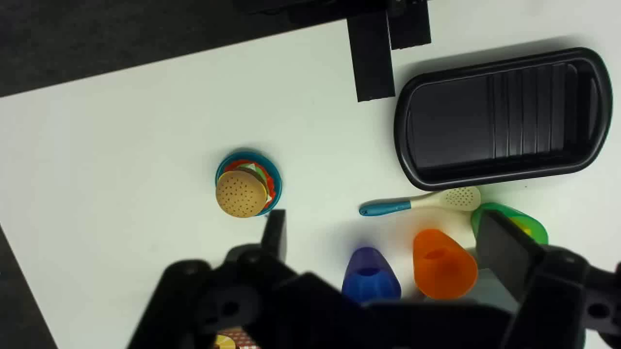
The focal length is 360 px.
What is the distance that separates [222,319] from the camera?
115 mm

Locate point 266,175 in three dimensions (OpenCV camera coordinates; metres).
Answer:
(-0.064, -0.001, 0.496)

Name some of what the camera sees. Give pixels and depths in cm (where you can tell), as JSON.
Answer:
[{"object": "blue cup", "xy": [370, 279], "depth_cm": 45.4}, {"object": "green cup", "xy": [531, 225]}, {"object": "toy burger", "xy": [241, 193], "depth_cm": 46.8}, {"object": "teal plate", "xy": [276, 180], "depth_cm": 51.1}, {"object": "teal handle", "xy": [385, 208], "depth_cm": 51.5}, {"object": "orange cup", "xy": [443, 267], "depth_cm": 44.1}]

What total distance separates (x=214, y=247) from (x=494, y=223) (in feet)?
1.612

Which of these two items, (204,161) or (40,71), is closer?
(204,161)

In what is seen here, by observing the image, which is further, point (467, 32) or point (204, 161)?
point (204, 161)

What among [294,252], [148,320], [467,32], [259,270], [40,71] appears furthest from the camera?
[40,71]

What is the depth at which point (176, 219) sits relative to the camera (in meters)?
0.559

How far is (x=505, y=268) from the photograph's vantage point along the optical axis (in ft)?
0.449

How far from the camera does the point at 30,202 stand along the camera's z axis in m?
0.572

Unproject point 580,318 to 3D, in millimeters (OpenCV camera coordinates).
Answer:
(63, 33, 83)

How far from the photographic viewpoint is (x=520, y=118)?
46.6 cm

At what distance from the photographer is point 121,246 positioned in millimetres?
582

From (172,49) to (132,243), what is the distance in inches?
34.88

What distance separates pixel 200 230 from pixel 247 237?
7.5 cm

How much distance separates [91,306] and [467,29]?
2.411ft

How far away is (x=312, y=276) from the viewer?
98mm

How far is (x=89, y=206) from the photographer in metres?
0.565
